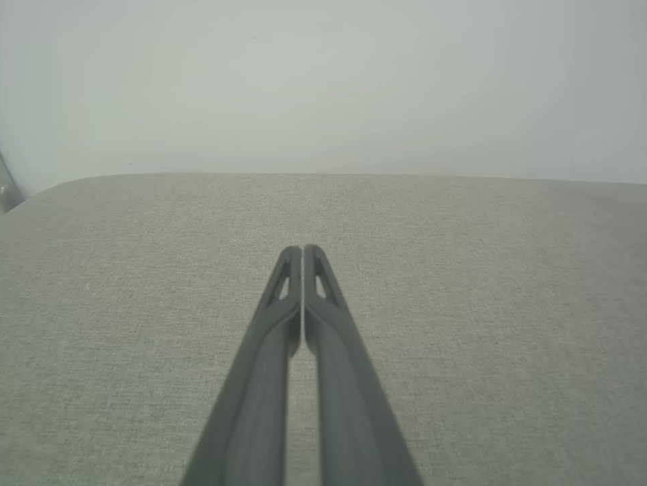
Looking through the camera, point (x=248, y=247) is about 0.31 metres away.
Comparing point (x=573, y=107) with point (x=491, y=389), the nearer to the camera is point (x=491, y=389).
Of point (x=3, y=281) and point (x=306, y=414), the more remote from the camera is point (x=3, y=281).
